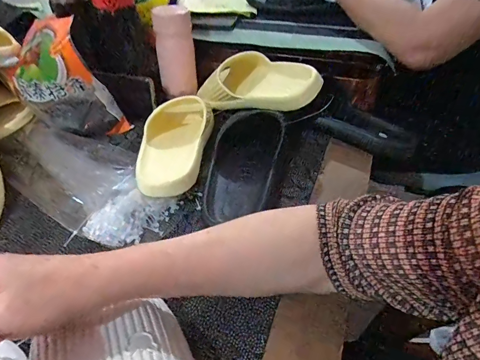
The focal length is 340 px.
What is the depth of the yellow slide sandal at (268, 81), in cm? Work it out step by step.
Edges: (205, 80), (323, 82)
Actual span ~ 19.1 cm
Apparent span = sqrt((323 - 205)**2 + (82 - 80)**2) = 118 px
Depth = focal length * actual span / apparent span = 340 * 19.1 / 118 = 55.0 cm
